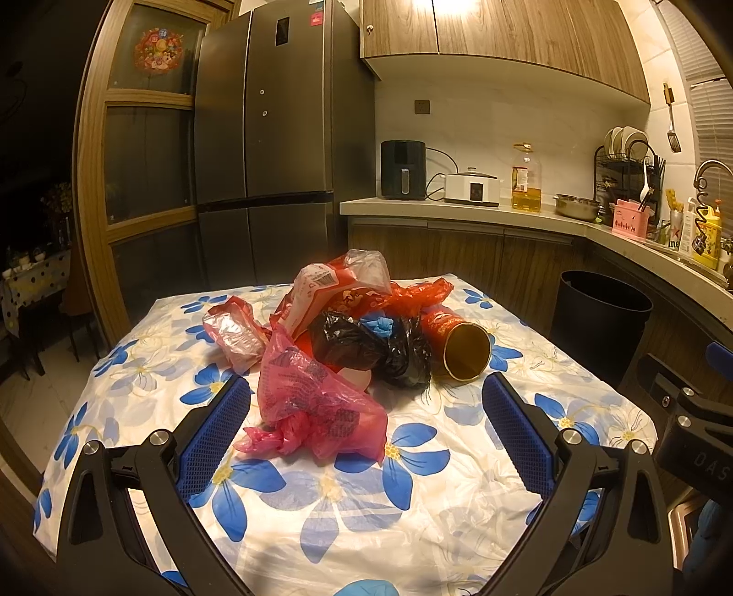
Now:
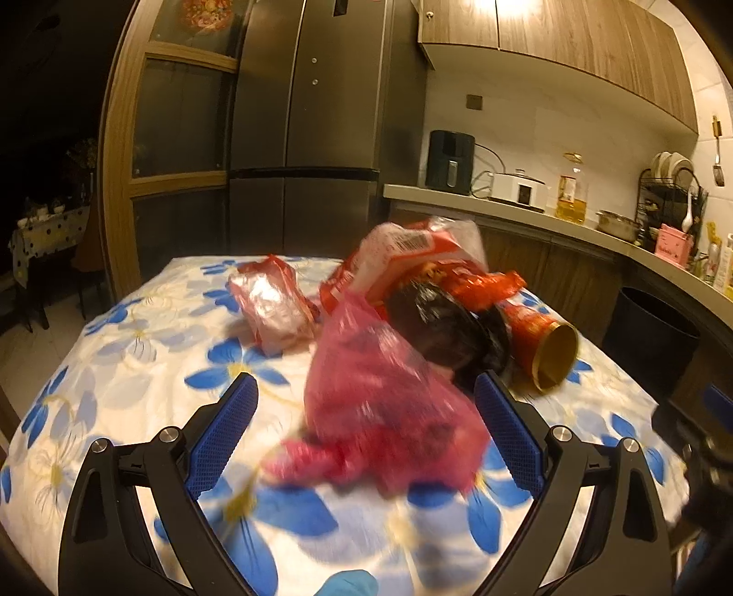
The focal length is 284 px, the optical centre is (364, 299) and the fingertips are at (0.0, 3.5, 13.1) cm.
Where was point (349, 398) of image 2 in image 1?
[278, 396]
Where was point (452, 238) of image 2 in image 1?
[352, 273]
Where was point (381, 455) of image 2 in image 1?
[309, 434]
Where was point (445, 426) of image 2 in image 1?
[351, 412]
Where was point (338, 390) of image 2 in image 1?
[272, 392]
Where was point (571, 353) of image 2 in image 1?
[486, 346]
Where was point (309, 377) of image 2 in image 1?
[259, 385]
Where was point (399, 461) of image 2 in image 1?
[322, 438]
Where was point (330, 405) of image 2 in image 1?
[269, 402]
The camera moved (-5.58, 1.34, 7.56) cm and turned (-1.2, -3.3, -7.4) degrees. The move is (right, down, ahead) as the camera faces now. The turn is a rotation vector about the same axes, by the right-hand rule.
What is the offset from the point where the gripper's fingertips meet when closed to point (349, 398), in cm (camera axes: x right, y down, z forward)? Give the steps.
Match in image 1: (278, 396)
Lens distortion: too large to triangulate
Depth ≈ 13.3 cm
Right of the camera ≈ -0.7 cm
Down from the camera ≈ 4.8 cm
Offset = (right, down, depth) − fingertips = (-0.7, 4.8, 13.3) − (0.0, 3.5, 13.1) = (-0.7, 1.3, 0.2) cm
Is that point where the fingertips would close? maybe
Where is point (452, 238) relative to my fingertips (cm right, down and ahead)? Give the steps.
Match in image 1: (352, 273)
Lens distortion: small
Without the rotation = (352, 273) rotated by (1.2, 3.3, 7.4) degrees = (372, 267)
Parallax in x = 372 − 452 = -80 px
Pixels from centre = 372 − 364 = 8 px
Depth = (focal length × move right − pixels from centre × move ahead) / parallax = (284 × (-5.58) − 8 × 7.56) / (-80) = (-1584.72 − 60.48) / (-80) = -1645.2 / (-80) = 20.6 cm
Right of the camera ≈ 6.7 cm
Down from the camera ≈ -4.6 cm
Offset = (right, down, depth) − fingertips = (6.7, -4.6, 20.6) − (0.0, 3.5, 13.1) = (6.7, -8.1, 7.5) cm
Is that point where the fingertips would close? no
